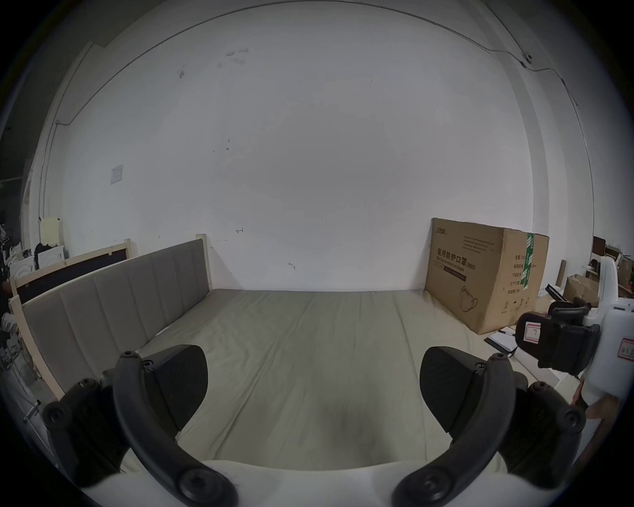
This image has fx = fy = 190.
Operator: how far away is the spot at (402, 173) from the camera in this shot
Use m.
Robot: 1.063
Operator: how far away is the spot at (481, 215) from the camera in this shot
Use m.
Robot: 1.106
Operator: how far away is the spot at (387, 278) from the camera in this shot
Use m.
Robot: 1.201
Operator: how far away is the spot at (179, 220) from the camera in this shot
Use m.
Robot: 1.113
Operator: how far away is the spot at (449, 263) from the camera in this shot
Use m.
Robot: 0.938
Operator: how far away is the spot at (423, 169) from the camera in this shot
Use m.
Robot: 1.051
